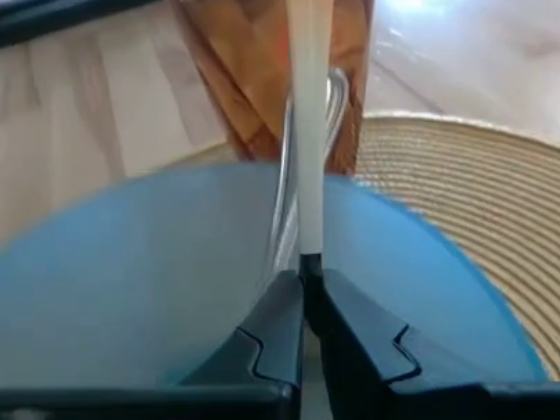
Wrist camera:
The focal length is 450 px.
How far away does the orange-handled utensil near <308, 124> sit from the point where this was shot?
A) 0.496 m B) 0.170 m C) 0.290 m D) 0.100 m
D) 0.100 m

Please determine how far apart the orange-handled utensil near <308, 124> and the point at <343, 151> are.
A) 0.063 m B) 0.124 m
B) 0.124 m

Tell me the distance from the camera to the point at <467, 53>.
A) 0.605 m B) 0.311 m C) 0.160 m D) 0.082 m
B) 0.311 m

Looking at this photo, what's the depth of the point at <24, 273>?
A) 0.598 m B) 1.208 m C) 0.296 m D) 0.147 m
D) 0.147 m

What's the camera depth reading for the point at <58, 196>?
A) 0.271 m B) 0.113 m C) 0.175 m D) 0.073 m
A) 0.271 m

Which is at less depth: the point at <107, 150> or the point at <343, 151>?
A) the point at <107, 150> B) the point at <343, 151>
B) the point at <343, 151>

